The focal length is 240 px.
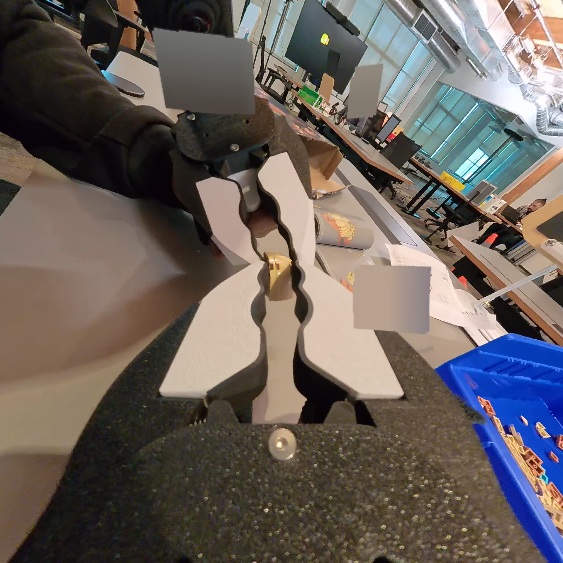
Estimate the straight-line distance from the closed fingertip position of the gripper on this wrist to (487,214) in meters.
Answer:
4.73

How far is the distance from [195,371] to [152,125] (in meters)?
0.27

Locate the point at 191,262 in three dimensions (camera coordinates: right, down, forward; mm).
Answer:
(-88, -19, 232)

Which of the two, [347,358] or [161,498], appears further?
[347,358]

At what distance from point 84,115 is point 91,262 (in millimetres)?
151

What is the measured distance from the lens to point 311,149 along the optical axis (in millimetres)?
572

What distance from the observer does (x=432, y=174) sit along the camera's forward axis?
4.06 meters

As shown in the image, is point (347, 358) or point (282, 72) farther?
point (282, 72)

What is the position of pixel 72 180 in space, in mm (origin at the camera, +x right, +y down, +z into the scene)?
(-211, -102, 239)

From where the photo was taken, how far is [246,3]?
2441 mm

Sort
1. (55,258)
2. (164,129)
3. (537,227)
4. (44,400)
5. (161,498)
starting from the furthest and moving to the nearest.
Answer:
(537,227)
(164,129)
(55,258)
(44,400)
(161,498)

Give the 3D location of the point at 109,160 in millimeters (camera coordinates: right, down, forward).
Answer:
(-171, -120, 235)

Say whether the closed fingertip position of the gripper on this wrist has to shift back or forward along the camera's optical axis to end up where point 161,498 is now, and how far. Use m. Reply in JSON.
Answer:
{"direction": "back", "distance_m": 0.102}

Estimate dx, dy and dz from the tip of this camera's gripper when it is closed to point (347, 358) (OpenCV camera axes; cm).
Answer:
(2.1, 3.3, -7.1)

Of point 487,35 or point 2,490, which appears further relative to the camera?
point 487,35

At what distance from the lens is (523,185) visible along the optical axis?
4.90m

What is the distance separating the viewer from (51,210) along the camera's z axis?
199 millimetres

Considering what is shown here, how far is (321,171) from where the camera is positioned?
62.8 cm

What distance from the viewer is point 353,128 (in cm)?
305.8

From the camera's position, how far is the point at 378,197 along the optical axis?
29.96 inches

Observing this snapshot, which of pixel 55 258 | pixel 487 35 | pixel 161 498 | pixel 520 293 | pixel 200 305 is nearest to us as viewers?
pixel 161 498

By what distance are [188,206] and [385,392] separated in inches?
6.07

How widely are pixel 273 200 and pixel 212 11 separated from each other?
3.68 inches

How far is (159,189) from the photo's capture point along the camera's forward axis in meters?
0.26

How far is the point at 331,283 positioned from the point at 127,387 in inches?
3.25

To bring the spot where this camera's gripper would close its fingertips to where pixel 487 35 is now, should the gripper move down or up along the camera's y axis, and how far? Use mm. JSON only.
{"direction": "up", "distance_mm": 4277}

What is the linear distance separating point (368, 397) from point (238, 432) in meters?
0.04
